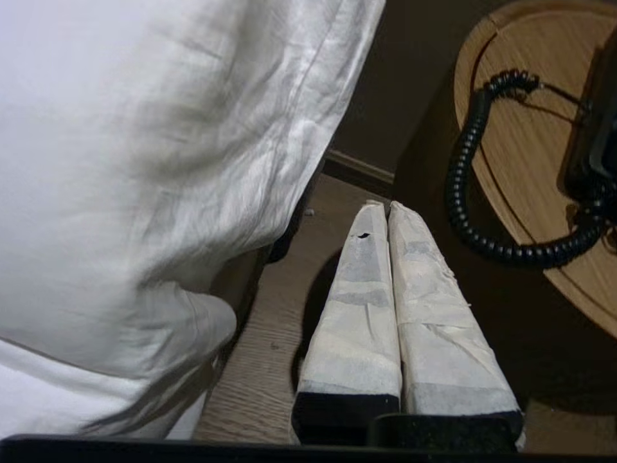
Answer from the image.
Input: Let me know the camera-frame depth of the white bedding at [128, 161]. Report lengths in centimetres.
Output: 19.2 centimetres.
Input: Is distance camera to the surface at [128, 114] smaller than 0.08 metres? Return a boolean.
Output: False
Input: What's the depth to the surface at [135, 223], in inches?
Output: 7.7 inches from the camera.
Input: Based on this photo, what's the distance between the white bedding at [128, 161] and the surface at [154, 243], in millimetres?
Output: That's roughly 39 millimetres.
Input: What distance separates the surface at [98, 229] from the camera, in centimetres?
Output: Around 18.7 centimetres.
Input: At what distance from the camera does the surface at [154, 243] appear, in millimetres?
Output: It's roughly 203 millimetres from the lens.
